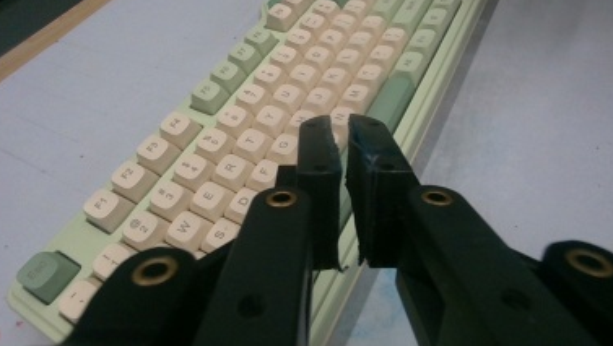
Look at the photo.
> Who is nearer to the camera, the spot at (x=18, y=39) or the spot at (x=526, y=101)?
The spot at (x=526, y=101).
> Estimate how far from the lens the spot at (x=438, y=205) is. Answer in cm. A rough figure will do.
7 cm.
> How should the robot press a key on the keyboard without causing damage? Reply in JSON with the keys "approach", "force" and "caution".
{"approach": "close the jaws and come straight down over the middle of one key", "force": "light", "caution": "avoid hitting nearby keys or prying up the keycaps"}
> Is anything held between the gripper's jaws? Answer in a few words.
No, nothing is held.
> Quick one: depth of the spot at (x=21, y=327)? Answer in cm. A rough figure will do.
19 cm.
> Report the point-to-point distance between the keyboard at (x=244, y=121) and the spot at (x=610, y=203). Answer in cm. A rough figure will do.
19 cm.
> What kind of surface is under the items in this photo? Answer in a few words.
A pale, bluish-grey tabletop
